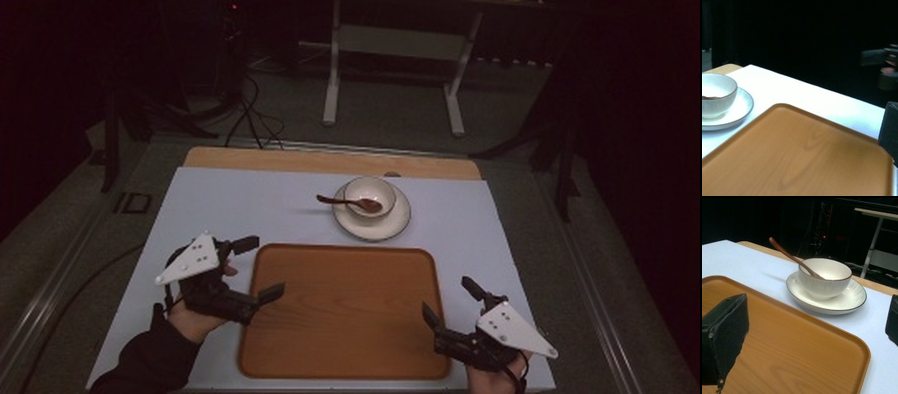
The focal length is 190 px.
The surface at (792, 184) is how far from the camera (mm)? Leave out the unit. 283
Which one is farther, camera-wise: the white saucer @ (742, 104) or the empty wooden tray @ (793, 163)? white saucer
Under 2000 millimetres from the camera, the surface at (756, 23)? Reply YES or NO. YES
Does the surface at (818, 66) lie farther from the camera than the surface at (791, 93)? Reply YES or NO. YES
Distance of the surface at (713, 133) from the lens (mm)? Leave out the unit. 343
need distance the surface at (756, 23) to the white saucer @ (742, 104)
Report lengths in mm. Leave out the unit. 1125
